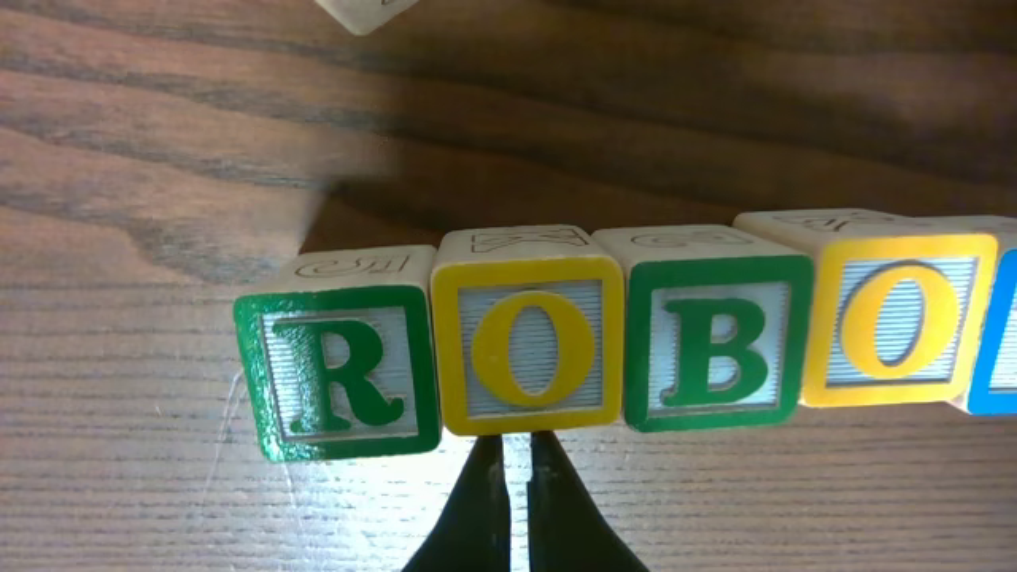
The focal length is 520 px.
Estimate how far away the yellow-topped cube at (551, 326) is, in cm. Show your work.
Physical size ≈ 2.8 cm
Opposite edges: (435, 335), (622, 322)
Size in the image = √((622 - 435)² + (335 - 322)²) = 187 px
Distance = focal length × physical size / size in the image = 520 × 2.8 / 187 = 7.8 cm
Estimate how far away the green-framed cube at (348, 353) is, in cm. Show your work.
Physical size ≈ 2.8 cm
Opposite edges: (243, 361), (430, 348)
Size in the image = √((430 - 243)² + (361 - 348)²) = 187 px
Distance = focal length × physical size / size in the image = 520 × 2.8 / 187 = 7.8 cm
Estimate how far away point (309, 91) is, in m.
0.099
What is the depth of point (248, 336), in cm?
7.6
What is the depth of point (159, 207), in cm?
10.3
